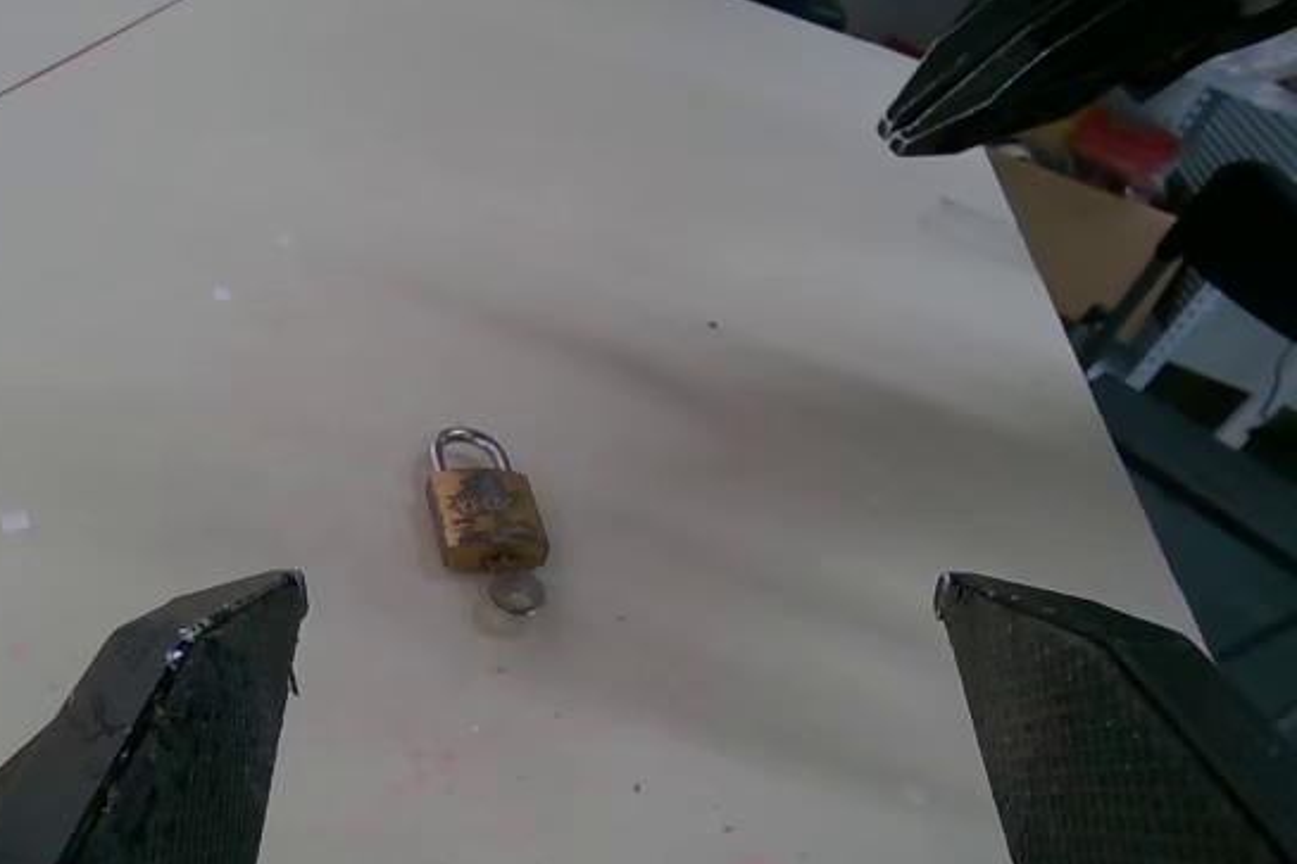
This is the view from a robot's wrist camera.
How broad is the padlock @ (484,515)? Answer: about 0.022 meters
